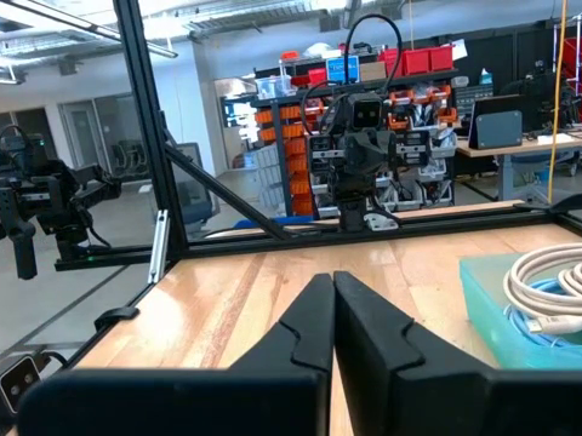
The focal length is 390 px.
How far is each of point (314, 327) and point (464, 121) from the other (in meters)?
2.55

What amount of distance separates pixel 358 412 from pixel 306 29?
17.872 ft

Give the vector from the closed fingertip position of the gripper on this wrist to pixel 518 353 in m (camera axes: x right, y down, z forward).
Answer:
(0.176, 0.092, 0.210)

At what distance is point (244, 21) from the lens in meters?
4.82

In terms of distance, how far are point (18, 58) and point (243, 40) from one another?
265.8 cm

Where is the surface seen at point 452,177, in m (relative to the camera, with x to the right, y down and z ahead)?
(0.951, -0.239, 2.298)

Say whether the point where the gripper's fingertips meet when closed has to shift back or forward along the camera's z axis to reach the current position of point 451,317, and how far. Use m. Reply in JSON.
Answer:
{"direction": "forward", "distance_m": 0.355}

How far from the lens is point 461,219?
76.8 centimetres

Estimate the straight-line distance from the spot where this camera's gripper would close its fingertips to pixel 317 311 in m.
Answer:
0.03

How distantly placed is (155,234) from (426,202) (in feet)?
6.21

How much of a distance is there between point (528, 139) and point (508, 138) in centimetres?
18.1

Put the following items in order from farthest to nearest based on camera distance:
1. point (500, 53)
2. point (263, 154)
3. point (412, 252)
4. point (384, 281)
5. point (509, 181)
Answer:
point (500, 53)
point (263, 154)
point (509, 181)
point (412, 252)
point (384, 281)

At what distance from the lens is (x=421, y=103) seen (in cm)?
219.9

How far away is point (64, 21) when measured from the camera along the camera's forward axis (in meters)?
3.99

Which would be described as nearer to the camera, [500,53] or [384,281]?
[384,281]

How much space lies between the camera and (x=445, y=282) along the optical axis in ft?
1.82

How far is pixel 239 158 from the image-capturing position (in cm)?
507.5

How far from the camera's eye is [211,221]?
3.51 m

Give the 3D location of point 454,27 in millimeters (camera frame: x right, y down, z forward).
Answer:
(1951, -2287, 4669)

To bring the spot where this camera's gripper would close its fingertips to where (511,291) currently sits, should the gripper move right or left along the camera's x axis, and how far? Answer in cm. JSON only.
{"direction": "right", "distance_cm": 21.0}

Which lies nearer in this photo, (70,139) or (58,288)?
(58,288)

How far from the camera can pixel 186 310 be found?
58.0cm

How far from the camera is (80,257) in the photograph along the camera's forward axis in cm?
83.6

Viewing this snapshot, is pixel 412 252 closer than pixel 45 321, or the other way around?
pixel 412 252

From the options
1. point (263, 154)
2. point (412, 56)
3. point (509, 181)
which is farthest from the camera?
point (263, 154)

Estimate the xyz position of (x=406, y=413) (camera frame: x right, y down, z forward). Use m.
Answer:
(0.016, 0.027, 0.054)

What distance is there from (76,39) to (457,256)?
525.2 centimetres
